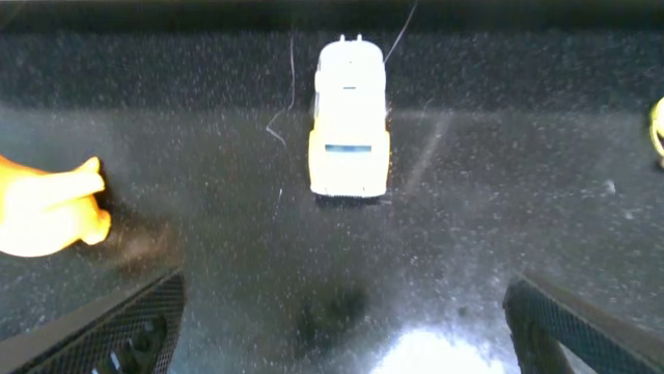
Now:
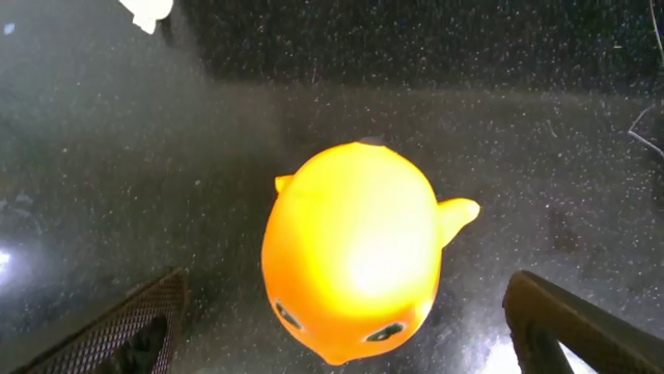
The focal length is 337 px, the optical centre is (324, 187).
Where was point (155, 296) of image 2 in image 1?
on the gripper
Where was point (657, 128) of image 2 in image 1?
[283, 125]
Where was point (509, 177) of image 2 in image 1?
[184, 165]
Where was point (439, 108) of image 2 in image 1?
[143, 119]
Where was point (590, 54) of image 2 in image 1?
[251, 77]
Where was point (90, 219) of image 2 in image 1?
out of view
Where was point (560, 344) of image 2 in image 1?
on the gripper
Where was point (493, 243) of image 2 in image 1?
[164, 214]
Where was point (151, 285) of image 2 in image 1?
on the gripper
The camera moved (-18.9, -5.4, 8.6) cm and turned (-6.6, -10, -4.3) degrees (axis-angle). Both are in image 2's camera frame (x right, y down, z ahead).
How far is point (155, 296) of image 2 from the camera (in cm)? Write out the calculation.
Same point in image 1: it moves with the camera, so can't triangulate
Depth ≈ 8.5 cm
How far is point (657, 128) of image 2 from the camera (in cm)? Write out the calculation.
Same point in image 1: (283, 125)
Lens distortion: small
Corrected for the turn = (283, 125) rotated by (6.6, 10, 4.3) degrees = (348, 83)
Parallax in x = 348 - 657 = -309 px
Pixels from centre = 348 - 324 = 24 px
Depth = (focal length · move right - pixels from centre · move ahead) / parallax = (337 · (-18.9) - 24 · 8.6) / (-309) = (-6369.3 - 206.4) / (-309) = -6575.7 / (-309) = 21.3 cm
